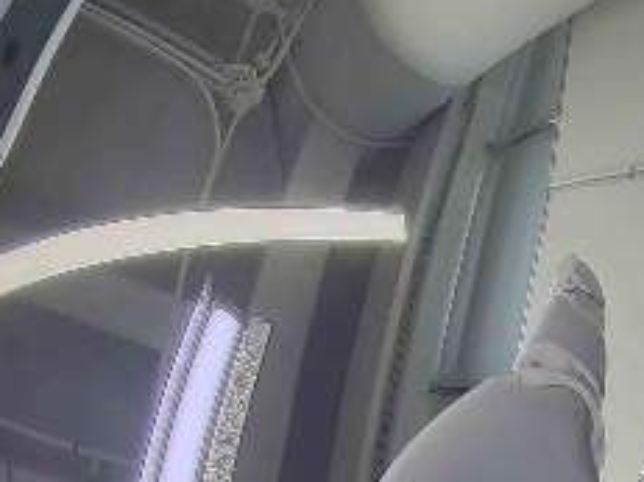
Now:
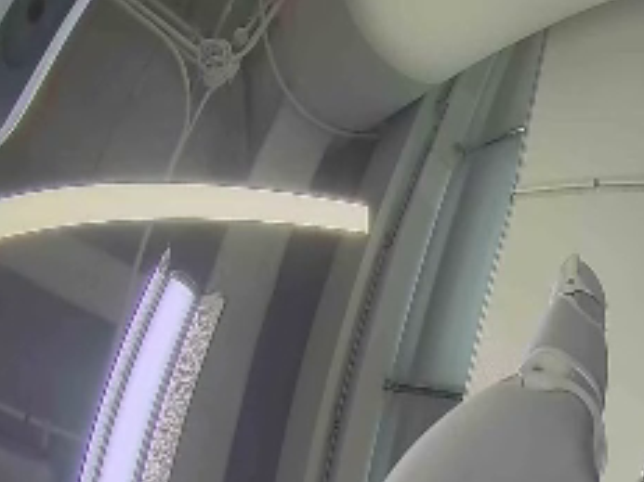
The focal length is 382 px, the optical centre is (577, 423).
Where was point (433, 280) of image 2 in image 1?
[474, 281]
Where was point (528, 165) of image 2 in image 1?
[562, 158]
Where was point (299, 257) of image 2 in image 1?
[338, 272]
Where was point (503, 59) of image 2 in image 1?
[527, 54]
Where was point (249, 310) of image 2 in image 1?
[292, 327]
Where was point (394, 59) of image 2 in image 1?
[418, 66]
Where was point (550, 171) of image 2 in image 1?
[585, 161]
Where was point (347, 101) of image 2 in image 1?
[374, 112]
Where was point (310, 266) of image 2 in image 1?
[350, 279]
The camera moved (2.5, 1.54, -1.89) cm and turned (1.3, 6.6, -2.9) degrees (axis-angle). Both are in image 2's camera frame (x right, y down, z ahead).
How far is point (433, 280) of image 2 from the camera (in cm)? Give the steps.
Match in image 1: (474, 281)
Lens distortion: too large to triangulate
Depth by eye ≈ 176.5 cm
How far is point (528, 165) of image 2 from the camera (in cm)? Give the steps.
Match in image 1: (562, 158)
Lens distortion: too large to triangulate
Depth by eye ≈ 142.8 cm
